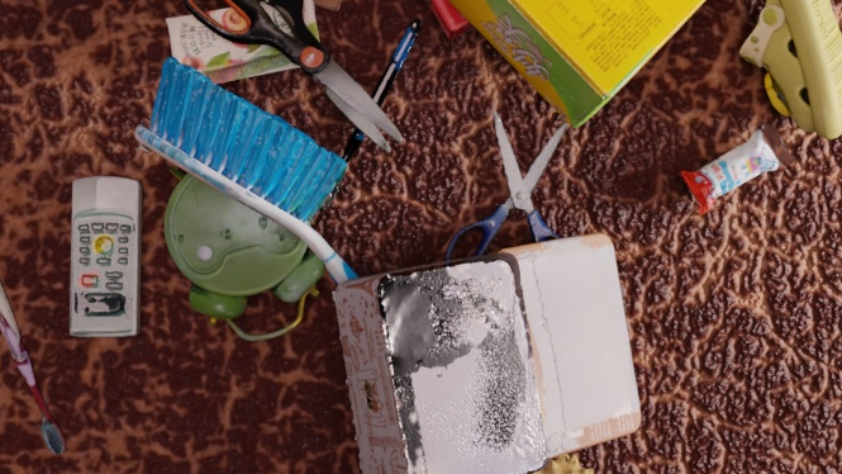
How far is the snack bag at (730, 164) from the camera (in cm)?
102.9
